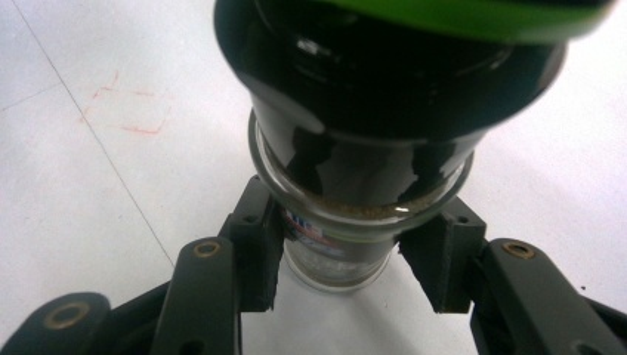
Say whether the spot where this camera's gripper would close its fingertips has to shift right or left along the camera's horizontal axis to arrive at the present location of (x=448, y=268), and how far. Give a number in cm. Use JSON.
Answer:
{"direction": "right", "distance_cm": 2.1}

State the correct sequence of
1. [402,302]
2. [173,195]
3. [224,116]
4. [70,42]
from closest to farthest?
[402,302] < [173,195] < [224,116] < [70,42]

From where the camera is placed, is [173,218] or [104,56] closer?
[173,218]

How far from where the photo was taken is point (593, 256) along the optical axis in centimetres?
12.7

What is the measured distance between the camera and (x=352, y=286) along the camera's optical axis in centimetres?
11.5

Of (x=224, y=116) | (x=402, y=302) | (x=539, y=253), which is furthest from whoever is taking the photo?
(x=224, y=116)

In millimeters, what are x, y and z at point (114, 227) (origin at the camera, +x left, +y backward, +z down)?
(82, -133, 21)

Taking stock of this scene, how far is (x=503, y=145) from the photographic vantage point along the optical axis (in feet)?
0.496

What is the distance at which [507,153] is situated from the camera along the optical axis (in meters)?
0.149

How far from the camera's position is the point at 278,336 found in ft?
0.373

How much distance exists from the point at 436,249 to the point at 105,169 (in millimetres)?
143

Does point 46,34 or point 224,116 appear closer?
point 224,116

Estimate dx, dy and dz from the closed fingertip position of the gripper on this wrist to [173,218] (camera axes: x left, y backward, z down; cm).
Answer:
(6.7, -2.2, 1.1)

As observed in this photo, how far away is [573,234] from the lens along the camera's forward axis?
13.1cm

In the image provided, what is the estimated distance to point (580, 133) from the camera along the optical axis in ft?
0.505

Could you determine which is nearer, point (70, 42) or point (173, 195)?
point (173, 195)

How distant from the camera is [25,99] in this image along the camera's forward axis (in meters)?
0.164

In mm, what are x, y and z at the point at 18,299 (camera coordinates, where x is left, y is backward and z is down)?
(110, -120, 46)

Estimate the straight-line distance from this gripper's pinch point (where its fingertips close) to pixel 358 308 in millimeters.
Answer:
43

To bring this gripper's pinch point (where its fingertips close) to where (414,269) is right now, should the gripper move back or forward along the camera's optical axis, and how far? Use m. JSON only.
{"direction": "back", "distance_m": 0.024}

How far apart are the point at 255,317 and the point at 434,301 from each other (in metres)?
0.068

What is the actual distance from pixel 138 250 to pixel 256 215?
0.082m

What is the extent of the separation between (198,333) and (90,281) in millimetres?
104

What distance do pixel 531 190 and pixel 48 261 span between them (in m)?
0.203

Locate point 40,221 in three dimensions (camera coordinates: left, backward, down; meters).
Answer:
(0.114, -0.134, 0.018)

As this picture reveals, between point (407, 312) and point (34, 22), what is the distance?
0.844ft

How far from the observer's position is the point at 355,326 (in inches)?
4.54
